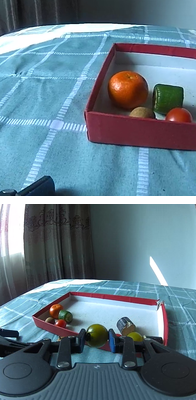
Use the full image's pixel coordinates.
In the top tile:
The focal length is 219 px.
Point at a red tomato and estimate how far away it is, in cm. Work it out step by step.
Pixel: (178, 115)
Opposite edges: (166, 115), (191, 115)
Apparent size = 191 - 166 = 25 px
Real size ~ 2.4 cm
Depth = focal length * real size / apparent size = 219 * 2.4 / 25 = 21.0 cm
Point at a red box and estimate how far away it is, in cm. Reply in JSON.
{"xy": [191, 133], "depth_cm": 17.7}
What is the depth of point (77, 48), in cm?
40.2
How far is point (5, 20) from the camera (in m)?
0.696
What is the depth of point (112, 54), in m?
0.305
